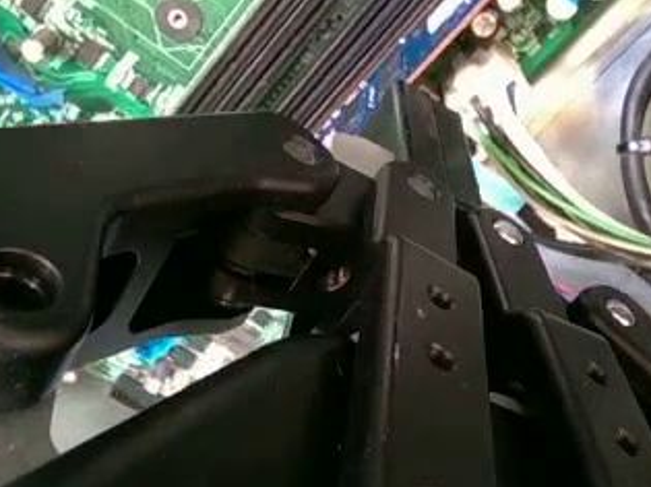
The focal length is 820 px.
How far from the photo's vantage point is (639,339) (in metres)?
0.111

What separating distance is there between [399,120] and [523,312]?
52mm

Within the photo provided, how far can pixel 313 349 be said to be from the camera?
0.089 m

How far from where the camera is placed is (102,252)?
0.082 metres

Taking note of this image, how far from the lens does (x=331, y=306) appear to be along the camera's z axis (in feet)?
0.352

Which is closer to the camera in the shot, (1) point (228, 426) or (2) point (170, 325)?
(1) point (228, 426)

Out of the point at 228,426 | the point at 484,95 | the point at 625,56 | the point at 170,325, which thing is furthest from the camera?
the point at 625,56

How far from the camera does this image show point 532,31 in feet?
0.663

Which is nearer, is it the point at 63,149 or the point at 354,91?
the point at 63,149

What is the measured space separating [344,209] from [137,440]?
52 millimetres

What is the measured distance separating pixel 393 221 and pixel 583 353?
30mm

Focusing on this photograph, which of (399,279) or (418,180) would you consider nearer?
(399,279)

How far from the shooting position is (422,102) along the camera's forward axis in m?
0.148

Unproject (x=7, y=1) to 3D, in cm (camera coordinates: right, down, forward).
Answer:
(-8.1, -6.2, 20.7)

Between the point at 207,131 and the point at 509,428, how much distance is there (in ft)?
0.170

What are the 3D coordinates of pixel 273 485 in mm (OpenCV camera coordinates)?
(-4, 21, 72)

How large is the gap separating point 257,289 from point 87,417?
174mm

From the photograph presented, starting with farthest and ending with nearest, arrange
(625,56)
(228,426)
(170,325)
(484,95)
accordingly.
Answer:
1. (625,56)
2. (484,95)
3. (170,325)
4. (228,426)

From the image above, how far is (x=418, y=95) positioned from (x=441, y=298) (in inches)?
2.53

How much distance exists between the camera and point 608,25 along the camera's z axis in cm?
21.0

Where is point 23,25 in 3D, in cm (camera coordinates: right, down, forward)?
(-7.7, -5.6, 21.0)

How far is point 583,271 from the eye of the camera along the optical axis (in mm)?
249

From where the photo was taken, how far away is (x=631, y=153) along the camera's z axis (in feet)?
0.695
